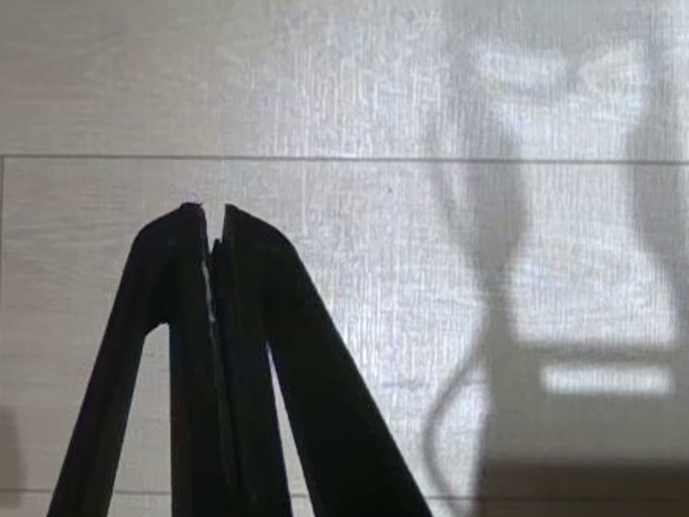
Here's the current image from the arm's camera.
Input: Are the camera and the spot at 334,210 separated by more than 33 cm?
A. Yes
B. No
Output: A
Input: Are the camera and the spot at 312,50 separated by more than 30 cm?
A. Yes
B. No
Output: A
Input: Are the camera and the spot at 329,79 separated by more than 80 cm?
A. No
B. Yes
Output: A
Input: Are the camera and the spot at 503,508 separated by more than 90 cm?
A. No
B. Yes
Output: A
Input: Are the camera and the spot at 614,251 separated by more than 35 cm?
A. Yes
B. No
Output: A
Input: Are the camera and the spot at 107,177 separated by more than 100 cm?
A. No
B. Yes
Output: A
